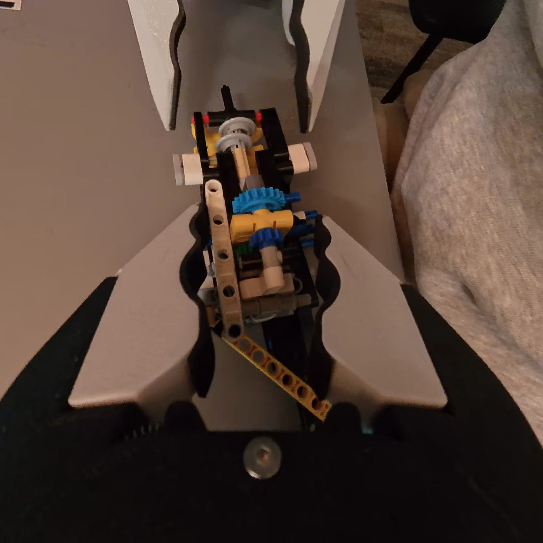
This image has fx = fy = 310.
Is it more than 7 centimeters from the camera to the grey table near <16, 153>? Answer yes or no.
yes
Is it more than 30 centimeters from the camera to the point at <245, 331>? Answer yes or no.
no
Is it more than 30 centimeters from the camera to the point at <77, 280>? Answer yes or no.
no
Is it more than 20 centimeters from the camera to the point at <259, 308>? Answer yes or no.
no
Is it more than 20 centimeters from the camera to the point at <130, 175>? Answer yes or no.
no
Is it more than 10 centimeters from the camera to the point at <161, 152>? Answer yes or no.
yes
